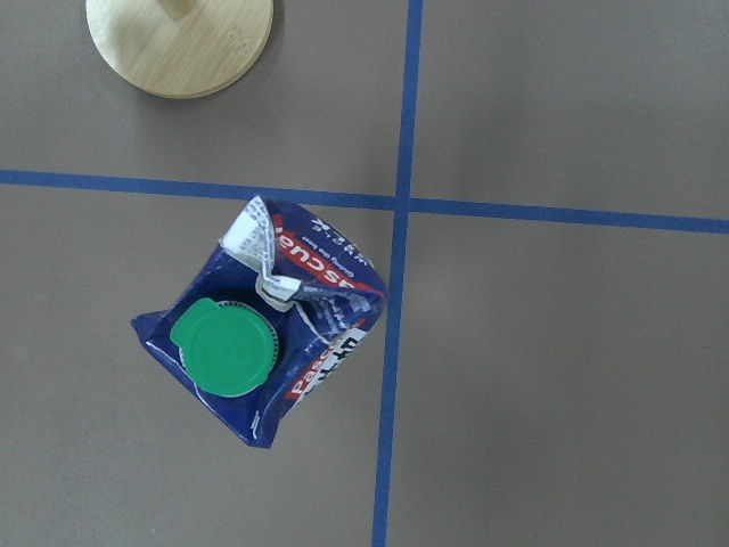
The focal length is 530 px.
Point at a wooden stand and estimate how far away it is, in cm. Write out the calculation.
Location: (175, 48)
Endpoints: (97, 49), (262, 49)
Apparent span = 262 - 97 = 165 px
Physical span ≈ 11.4 cm
Distance from the camera = focal length * physical span / apparent span = 530 * 11.4 / 165 = 36.6 cm
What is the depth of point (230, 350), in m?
0.183
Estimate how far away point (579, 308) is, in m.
0.381
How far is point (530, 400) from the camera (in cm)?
38.2
